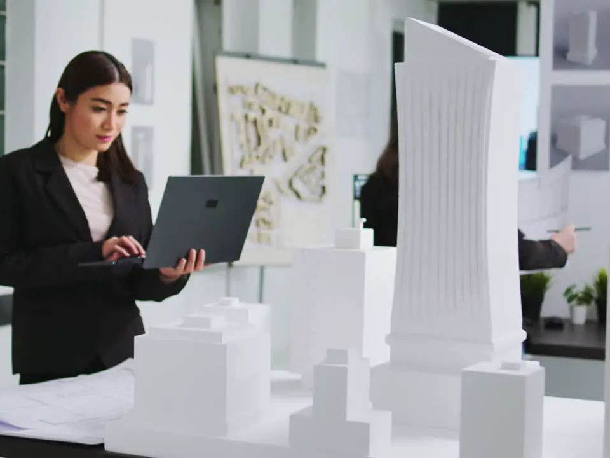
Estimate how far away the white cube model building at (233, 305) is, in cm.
175.9
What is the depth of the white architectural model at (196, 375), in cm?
156.8
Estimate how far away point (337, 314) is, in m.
1.932
